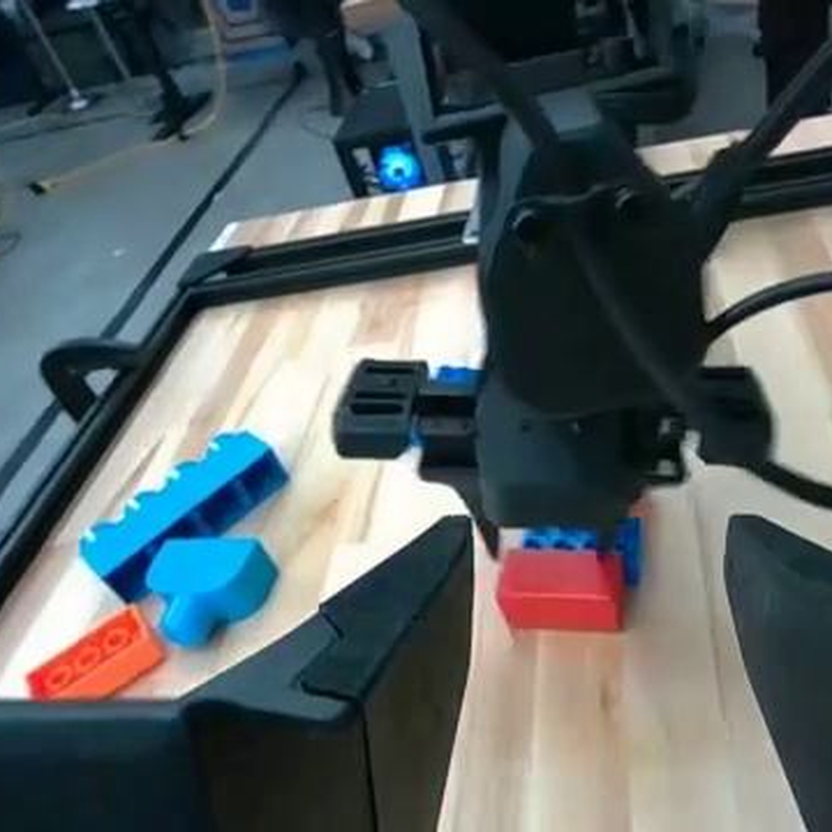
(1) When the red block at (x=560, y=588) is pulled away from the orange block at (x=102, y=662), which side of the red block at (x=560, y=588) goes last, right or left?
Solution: left
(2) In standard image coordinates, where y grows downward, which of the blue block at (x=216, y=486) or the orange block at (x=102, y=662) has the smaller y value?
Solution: the blue block
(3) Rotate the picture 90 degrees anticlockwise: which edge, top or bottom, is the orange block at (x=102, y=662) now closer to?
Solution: bottom
